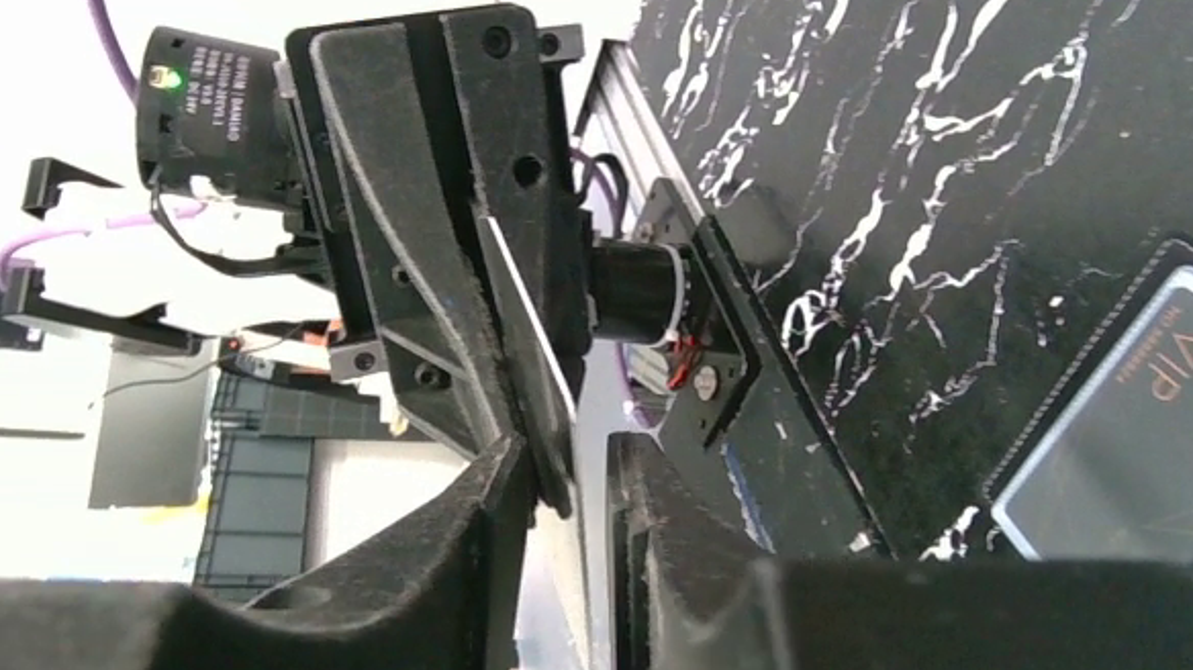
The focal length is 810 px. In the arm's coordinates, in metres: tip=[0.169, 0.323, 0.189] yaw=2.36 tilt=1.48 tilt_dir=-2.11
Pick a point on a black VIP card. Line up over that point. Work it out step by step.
Black VIP card: pixel (1147, 472)
Spot straight below the gripper: (1163, 509)
Error right in the image ≈ -0.001 m
Error up in the image ≈ 0.010 m
Image right, in the arm's axes = (cos(yaw), sin(yaw)) = (cos(2.36), sin(2.36)) = (-0.710, 0.704)
Image up, in the arm's axes = (-sin(yaw), cos(yaw)) = (-0.704, -0.710)
Move = error right × image right + error up × image up = -0.001 × (-0.710, 0.704) + 0.010 × (-0.704, -0.710) = (-0.006, -0.008) m
New position = tip + move = (0.169, 0.323) + (-0.006, -0.008) = (0.163, 0.315) m
Length of the move = √((-0.006)² + (-0.008)²) = 0.010 m
Already lined up (within 0.02 m)? 0.010 < 0.02, so yes
